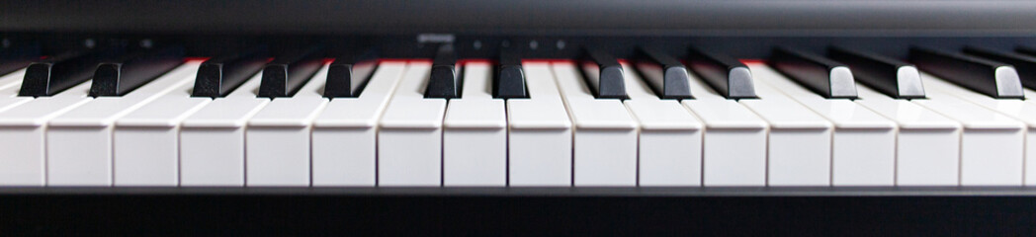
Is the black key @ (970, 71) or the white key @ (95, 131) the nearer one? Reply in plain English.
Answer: Comparing the black key @ (970, 71) and the white key @ (95, 131), the smaller distance from the camera belongs to the white key.
